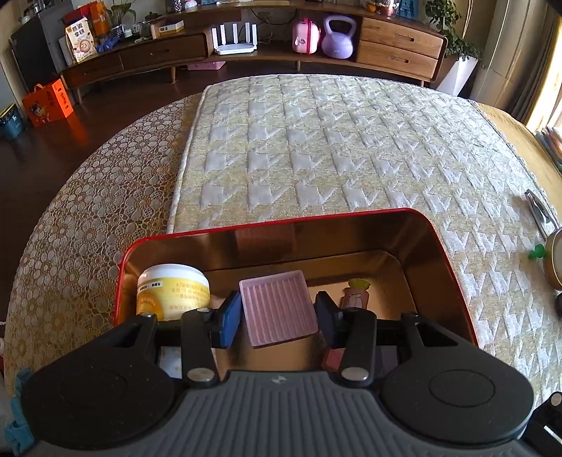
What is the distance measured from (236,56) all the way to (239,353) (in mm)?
1567

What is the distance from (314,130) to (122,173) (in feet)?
0.753

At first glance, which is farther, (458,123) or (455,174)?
(458,123)

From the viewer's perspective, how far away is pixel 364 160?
0.856 feet

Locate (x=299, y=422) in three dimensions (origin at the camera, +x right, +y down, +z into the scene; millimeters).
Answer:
(4, 38, 44)

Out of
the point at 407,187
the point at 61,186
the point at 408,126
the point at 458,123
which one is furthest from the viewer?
the point at 61,186

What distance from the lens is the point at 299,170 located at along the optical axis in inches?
9.88

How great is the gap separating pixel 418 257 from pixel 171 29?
65.65 inches

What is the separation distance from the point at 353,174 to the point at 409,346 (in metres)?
0.206

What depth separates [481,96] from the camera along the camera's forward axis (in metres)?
1.182

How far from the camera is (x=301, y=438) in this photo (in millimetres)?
39

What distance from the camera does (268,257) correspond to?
0.570 feet

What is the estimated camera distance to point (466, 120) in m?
0.338

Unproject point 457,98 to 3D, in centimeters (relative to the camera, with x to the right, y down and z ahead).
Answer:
(36.1, -27.3, 38.4)

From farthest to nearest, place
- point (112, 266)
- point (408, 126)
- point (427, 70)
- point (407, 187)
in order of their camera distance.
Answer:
point (427, 70), point (408, 126), point (407, 187), point (112, 266)

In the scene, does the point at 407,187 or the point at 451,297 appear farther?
the point at 407,187

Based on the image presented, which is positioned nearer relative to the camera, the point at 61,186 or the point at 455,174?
the point at 455,174

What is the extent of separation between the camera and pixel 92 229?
8.61 inches

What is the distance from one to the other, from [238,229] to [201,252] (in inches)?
1.23

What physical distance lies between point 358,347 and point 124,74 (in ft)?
6.232

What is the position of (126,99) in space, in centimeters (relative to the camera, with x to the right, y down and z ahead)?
(-96.7, -85.8, 131.2)

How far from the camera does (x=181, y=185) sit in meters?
0.241

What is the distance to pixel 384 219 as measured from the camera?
0.151m
